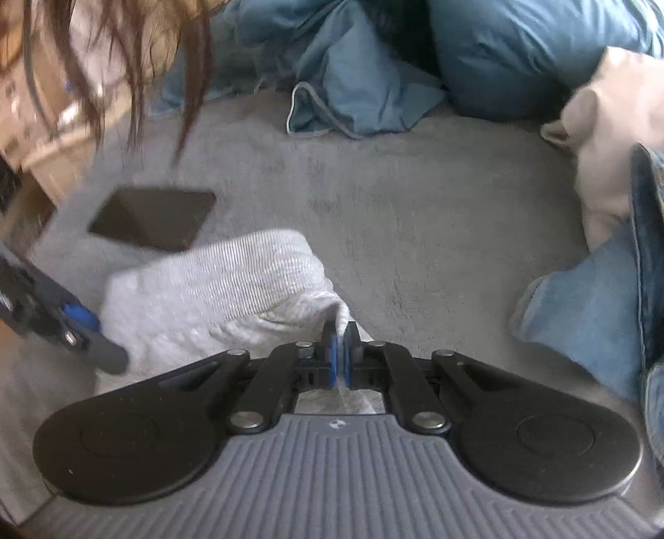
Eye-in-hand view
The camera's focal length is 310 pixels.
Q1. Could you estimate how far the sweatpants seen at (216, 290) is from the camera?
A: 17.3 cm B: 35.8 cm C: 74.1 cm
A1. A

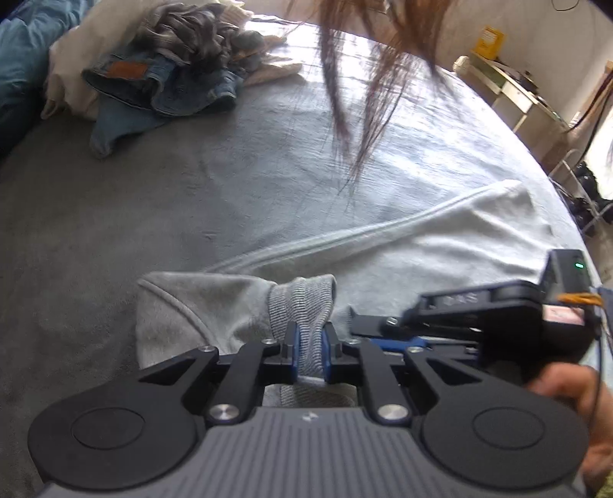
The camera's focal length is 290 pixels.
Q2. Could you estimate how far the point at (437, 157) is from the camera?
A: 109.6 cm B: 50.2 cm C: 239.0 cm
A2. B

